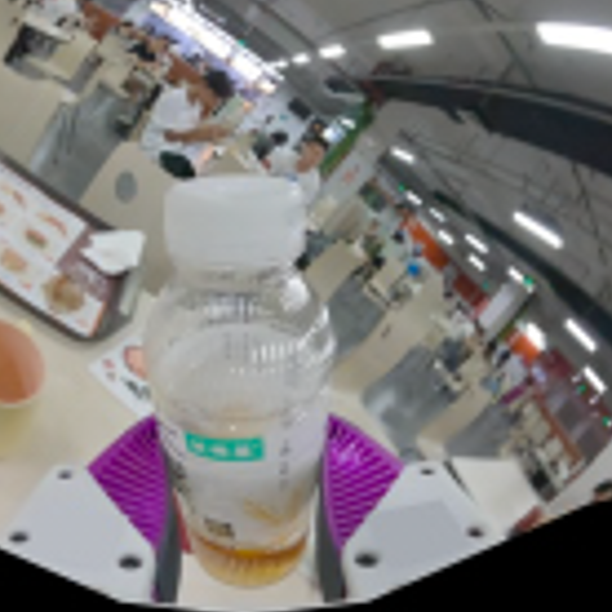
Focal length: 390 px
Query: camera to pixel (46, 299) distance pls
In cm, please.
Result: 40.1 cm
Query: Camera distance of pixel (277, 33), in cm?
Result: 644.4 cm
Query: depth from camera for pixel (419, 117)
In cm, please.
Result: 644.8 cm
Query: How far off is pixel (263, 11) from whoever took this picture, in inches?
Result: 231.6 in
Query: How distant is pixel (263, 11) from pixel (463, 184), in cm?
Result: 528.4 cm
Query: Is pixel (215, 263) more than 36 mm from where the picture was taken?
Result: yes
